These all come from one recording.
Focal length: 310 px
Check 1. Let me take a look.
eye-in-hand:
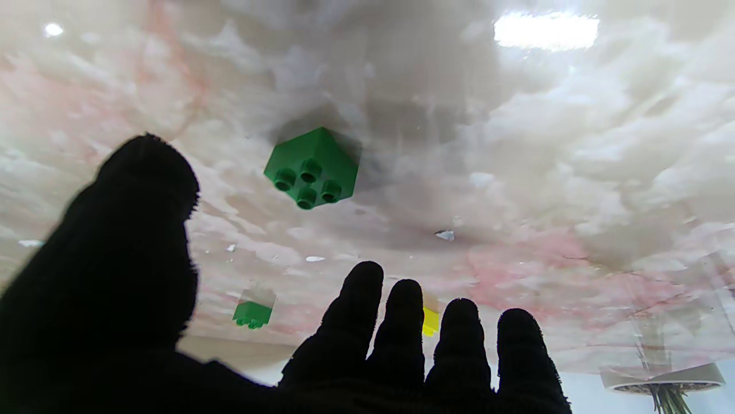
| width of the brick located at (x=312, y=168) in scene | 4.1 cm |
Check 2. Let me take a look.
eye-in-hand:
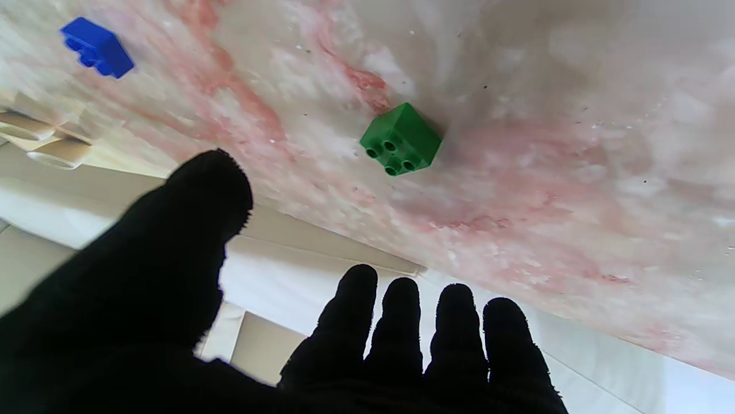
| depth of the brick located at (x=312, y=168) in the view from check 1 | 14.0 cm |
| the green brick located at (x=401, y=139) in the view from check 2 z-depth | 17.9 cm |
